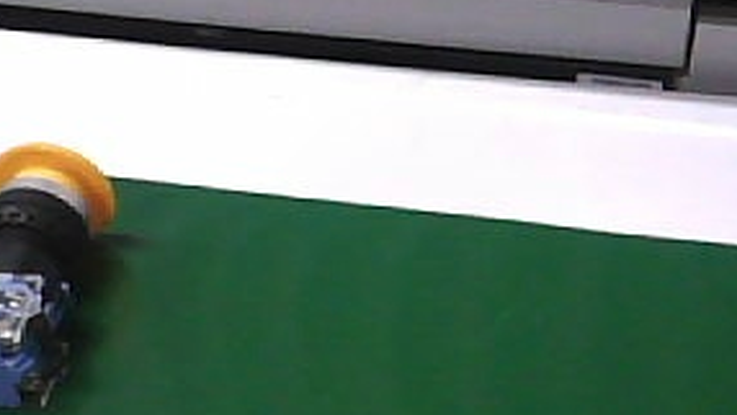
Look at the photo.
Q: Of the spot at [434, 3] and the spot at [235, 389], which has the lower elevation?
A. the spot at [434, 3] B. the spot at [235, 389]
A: A
